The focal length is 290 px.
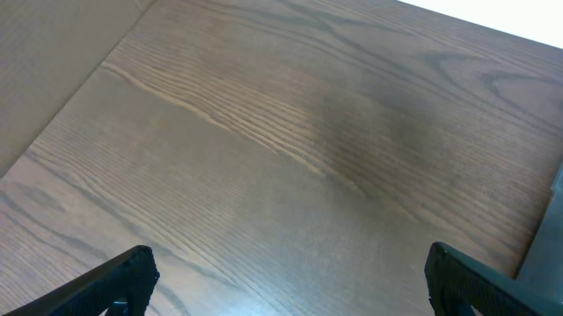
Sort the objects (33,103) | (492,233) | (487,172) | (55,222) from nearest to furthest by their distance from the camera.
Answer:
(492,233) < (487,172) < (55,222) < (33,103)

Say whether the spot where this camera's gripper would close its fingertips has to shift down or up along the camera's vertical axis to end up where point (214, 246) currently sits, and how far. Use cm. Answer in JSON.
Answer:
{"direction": "down", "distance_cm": 8.5}

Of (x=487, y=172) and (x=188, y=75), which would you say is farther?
(x=188, y=75)

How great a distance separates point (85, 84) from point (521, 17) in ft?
2.38

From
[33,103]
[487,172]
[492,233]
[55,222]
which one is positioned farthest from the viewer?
[33,103]

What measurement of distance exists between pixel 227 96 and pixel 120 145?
0.19 m

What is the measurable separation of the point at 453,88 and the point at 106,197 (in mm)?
550

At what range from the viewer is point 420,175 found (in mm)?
392

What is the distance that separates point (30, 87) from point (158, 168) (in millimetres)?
242

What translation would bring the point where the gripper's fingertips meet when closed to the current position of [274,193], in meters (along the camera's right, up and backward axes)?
(-0.011, -0.016, -0.307)

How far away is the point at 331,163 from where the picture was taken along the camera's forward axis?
1.344 feet

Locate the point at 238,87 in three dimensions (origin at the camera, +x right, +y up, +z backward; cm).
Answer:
(-7.4, 11.7, -46.9)

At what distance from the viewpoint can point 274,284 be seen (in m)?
0.36

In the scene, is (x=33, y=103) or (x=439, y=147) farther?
(x=33, y=103)

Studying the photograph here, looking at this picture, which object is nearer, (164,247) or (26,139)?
(164,247)

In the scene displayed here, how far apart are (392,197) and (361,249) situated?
0.267ft

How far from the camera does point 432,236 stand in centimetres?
36.4

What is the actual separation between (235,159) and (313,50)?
22.8cm

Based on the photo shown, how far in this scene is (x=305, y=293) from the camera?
1.165ft

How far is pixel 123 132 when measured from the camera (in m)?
0.46

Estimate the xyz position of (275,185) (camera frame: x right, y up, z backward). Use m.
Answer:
(-0.011, -0.039, -0.406)

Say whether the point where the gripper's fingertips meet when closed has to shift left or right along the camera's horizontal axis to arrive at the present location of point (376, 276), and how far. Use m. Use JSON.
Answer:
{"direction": "right", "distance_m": 0.116}

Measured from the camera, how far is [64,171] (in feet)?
1.46

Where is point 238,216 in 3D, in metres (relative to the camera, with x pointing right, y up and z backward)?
(-0.062, -0.081, -0.396)

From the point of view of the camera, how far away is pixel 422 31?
1.557ft

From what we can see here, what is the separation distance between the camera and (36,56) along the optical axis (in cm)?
43.1

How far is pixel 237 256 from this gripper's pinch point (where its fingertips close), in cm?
30.5
